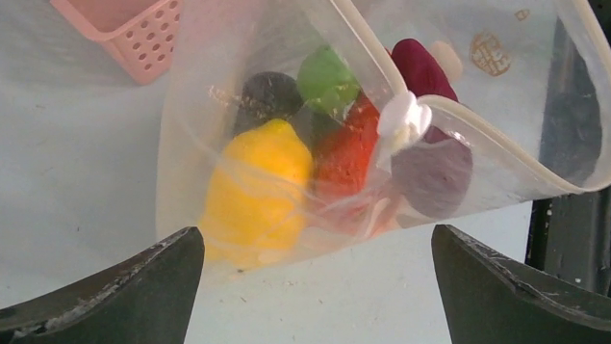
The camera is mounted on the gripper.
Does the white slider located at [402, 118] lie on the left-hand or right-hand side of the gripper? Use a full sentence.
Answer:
In this image, the white slider located at [402, 118] sits on the gripper's right.
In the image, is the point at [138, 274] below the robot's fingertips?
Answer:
Yes.
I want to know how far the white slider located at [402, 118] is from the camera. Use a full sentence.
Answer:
The distance between the camera and the white slider located at [402, 118] comes out to 12.0 centimeters.
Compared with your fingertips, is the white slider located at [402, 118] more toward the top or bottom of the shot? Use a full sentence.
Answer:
The white slider located at [402, 118] is closer to the top edge than the fingertips.
